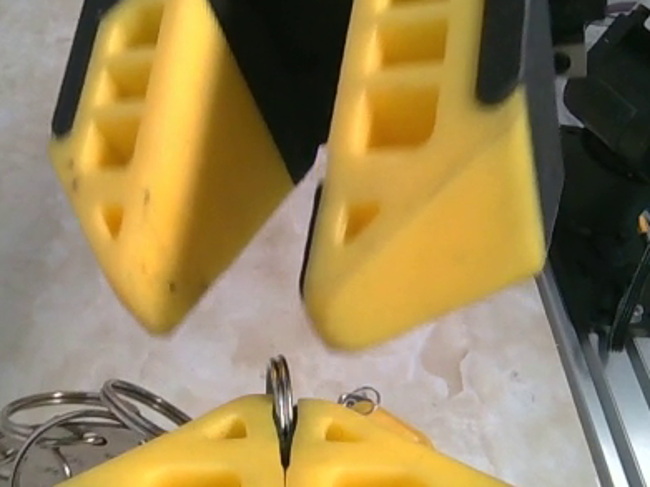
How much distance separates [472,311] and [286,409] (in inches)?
13.45

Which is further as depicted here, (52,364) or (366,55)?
(52,364)

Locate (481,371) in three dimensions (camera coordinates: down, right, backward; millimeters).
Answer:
(73, 89, -388)

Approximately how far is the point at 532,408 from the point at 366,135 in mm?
326

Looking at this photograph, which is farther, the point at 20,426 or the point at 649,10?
the point at 649,10

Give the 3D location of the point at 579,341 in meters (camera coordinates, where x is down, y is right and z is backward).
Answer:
(0.060, 0.156, -0.416)

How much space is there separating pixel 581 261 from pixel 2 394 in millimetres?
359

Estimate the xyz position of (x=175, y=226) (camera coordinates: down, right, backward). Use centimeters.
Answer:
(-0.3, -2.5, -10.9)

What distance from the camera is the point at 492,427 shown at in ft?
1.20

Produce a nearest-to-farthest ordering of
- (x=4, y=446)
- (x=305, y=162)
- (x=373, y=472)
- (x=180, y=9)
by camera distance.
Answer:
1. (x=373, y=472)
2. (x=180, y=9)
3. (x=305, y=162)
4. (x=4, y=446)

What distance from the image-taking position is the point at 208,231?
119 millimetres

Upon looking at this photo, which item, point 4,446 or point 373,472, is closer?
point 373,472

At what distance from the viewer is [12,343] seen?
1.124 feet

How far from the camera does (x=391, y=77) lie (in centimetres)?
9.0

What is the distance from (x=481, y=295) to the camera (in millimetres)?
98

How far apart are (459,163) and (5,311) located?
337mm

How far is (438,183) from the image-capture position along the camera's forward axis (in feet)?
0.27

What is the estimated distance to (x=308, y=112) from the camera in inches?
6.38

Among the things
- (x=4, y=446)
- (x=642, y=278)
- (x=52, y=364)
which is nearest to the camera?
(x=4, y=446)

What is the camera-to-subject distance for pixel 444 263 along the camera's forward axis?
0.09 m

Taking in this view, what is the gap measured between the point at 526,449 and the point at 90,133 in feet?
1.05

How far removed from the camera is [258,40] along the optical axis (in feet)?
0.45
